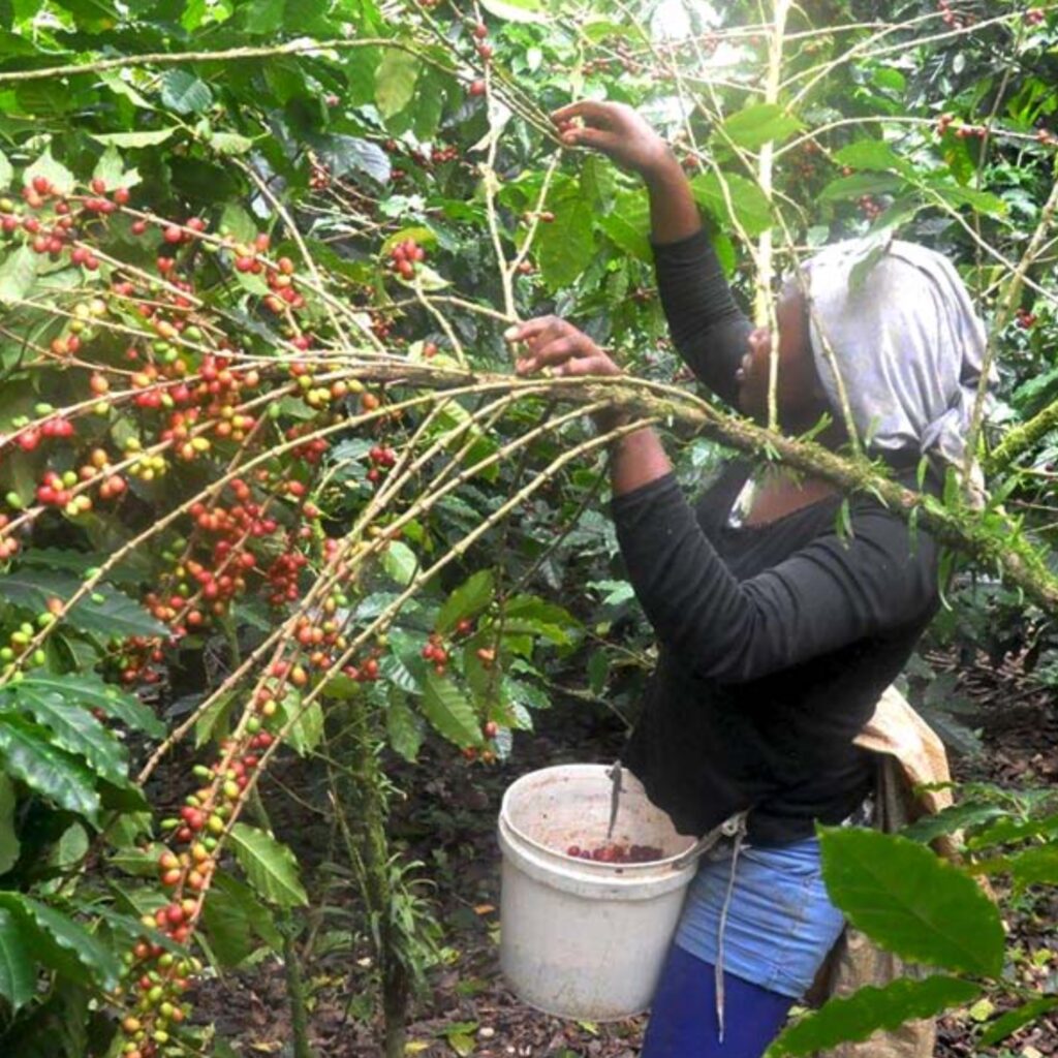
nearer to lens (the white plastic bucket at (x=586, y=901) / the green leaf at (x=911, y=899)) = the green leaf
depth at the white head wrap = 2.19 m
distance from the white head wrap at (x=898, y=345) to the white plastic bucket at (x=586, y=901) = 0.74 m
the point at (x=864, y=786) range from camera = 2.47 m
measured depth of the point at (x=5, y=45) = 1.99 m
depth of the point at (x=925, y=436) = 2.23 m
